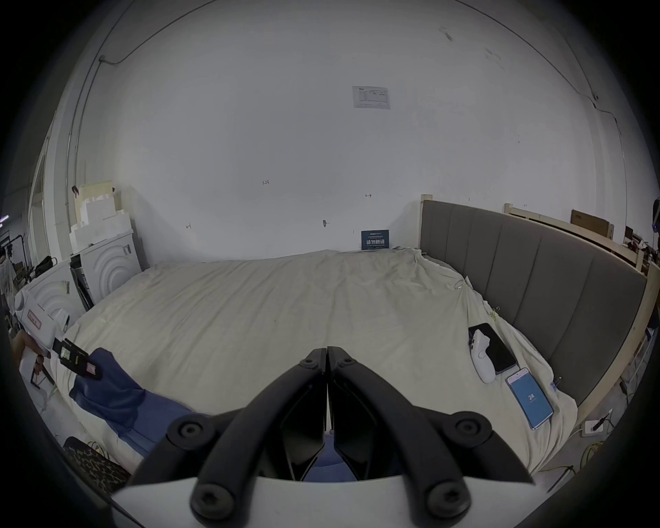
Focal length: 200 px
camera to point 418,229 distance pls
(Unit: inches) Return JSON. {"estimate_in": 46.4}
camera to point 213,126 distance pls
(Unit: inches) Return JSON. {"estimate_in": 36.2}
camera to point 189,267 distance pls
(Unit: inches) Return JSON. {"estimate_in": 42.7}
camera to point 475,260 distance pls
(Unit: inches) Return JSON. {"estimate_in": 22.6}
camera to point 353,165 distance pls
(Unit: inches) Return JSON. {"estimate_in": 41.3}
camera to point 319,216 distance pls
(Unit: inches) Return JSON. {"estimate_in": 45.5}
